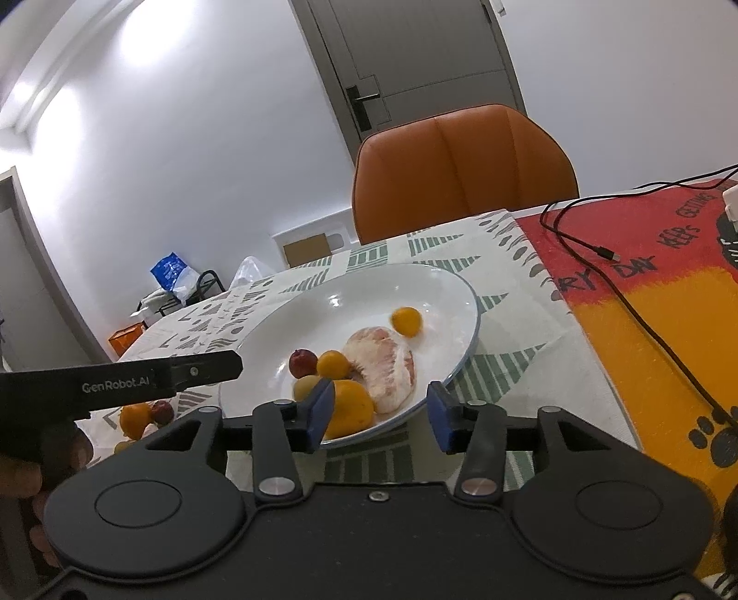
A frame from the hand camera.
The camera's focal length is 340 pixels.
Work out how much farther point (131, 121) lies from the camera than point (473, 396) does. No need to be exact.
48 in
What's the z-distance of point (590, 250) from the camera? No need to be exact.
12 in
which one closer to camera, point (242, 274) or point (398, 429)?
point (398, 429)
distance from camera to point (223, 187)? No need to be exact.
65 in
